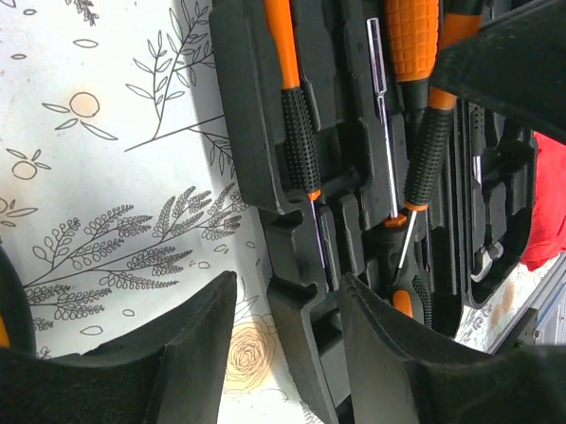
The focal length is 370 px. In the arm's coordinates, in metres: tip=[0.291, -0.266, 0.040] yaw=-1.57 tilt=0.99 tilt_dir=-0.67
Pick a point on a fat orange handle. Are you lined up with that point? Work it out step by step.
Fat orange handle: pixel (411, 19)
Going straight down, the gripper lands at: (285, 278)
Gap right in the picture ≈ 0.081 m
Gap up in the picture ≈ 0.118 m
Picture right, in the arm's axes = (cos(yaw), sin(yaw)) = (cos(-1.57), sin(-1.57)) = (0.001, -1.000)
Picture up, in the arm's axes = (-sin(yaw), cos(yaw)) = (1.000, 0.001)
Move = gap right * picture right + gap up * picture up = 0.081 * (0.001, -1.000) + 0.118 * (1.000, 0.001) = (0.118, -0.081) m
Target = tip + move = (0.291, -0.266) + (0.118, -0.081) = (0.409, -0.347) m
Length of the move = sqrt(0.118^2 + (-0.081)^2) = 0.143 m
Lined up (within 0.02 m)? 0.143 >= 0.02, so no
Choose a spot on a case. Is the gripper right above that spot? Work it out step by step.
Case: pixel (475, 223)
Going straight down, the gripper lands at: (285, 278)
Gap right in the picture ≈ 0.190 m
Gap up in the picture ≈ 0.005 m
Picture right, in the arm's axes = (cos(yaw), sin(yaw)) = (cos(-1.57), sin(-1.57)) = (0.001, -1.000)
Picture up, in the arm's axes = (-sin(yaw), cos(yaw)) = (1.000, 0.001)
Move = gap right * picture right + gap up * picture up = 0.190 * (0.001, -1.000) + 0.005 * (1.000, 0.001) = (0.005, -0.190) m
Target = tip + move = (0.291, -0.266) + (0.005, -0.190) = (0.296, -0.456) m
Length of the move = sqrt(0.005^2 + (-0.190)^2) = 0.190 m
Lined up (within 0.02 m)? 0.190 >= 0.02, so no
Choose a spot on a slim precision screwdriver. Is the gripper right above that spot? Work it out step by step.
Slim precision screwdriver: pixel (300, 144)
Going straight down, the gripper lands at: (285, 278)
Gap right in the picture ≈ 0.008 m
Gap up in the picture ≈ 0.053 m
Picture right, in the arm's axes = (cos(yaw), sin(yaw)) = (cos(-1.57), sin(-1.57)) = (0.001, -1.000)
Picture up, in the arm's axes = (-sin(yaw), cos(yaw)) = (1.000, 0.001)
Move = gap right * picture right + gap up * picture up = 0.008 * (0.001, -1.000) + 0.053 * (1.000, 0.001) = (0.053, -0.008) m
Target = tip + move = (0.291, -0.266) + (0.053, -0.008) = (0.344, -0.274) m
Length of the move = sqrt(0.053^2 + (-0.008)^2) = 0.054 m
Lined up (within 0.02 m)? 0.054 >= 0.02, so no
